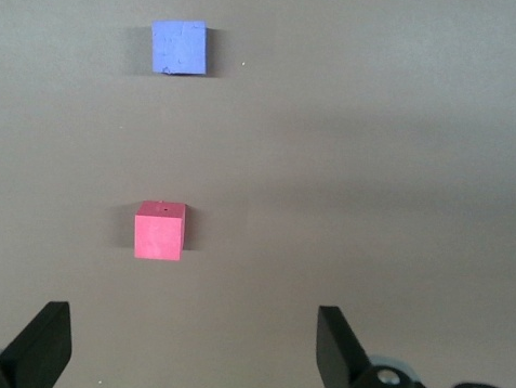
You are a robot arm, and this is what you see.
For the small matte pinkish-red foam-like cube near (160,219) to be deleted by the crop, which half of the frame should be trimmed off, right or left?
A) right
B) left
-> B)
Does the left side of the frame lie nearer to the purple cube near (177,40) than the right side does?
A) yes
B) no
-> A)
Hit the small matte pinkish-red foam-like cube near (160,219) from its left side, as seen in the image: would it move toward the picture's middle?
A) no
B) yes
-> B)
